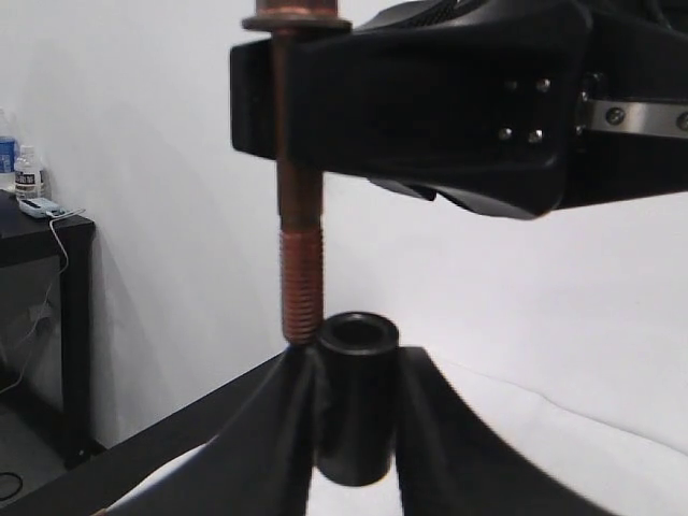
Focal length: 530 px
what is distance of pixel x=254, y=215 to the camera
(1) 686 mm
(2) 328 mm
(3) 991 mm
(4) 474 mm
3
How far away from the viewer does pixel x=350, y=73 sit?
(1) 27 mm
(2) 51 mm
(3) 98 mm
3
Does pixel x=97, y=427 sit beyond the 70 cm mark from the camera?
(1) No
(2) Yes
2
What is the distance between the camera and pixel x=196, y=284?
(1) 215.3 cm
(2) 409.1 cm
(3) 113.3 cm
3
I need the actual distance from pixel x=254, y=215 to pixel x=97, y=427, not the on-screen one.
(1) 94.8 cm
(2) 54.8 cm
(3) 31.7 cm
1
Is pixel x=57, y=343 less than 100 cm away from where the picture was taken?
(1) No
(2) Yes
1
